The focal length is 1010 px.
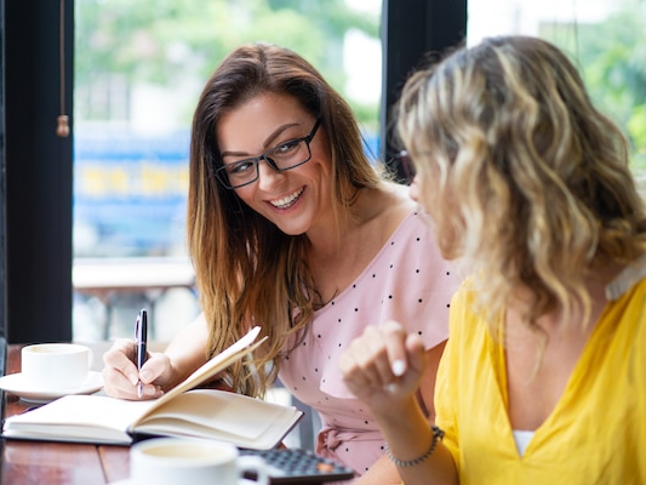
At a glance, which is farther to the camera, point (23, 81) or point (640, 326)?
point (23, 81)

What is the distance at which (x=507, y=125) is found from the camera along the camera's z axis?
1140 mm

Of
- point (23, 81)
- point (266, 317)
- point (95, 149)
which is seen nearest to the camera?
point (266, 317)

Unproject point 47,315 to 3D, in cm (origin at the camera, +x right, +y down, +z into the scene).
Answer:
(-65, 17, 241)

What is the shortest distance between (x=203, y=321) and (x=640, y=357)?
978mm

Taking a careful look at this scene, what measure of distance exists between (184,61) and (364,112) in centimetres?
240

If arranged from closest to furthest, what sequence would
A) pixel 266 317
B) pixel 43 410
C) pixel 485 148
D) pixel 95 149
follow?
1. pixel 485 148
2. pixel 43 410
3. pixel 266 317
4. pixel 95 149

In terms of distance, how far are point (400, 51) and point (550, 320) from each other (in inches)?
54.0

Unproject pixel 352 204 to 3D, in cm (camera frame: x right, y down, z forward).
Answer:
(6, -7, 192)

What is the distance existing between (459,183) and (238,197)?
0.82m

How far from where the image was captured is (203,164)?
72.3 inches

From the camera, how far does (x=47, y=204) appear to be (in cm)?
238

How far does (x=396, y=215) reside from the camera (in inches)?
74.5

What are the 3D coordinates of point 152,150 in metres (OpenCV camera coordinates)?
(-0.75, -0.40, 4.46)

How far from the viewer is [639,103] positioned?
2611 millimetres

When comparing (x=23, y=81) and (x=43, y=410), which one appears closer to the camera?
(x=43, y=410)

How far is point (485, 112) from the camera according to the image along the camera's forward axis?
1.15m

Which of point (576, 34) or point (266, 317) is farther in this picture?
point (576, 34)

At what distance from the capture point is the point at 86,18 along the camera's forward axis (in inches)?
98.8

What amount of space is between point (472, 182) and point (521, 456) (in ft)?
1.16

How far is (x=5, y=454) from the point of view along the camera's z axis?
1330 millimetres

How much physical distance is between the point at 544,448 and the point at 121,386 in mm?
683

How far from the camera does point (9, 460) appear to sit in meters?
1.30
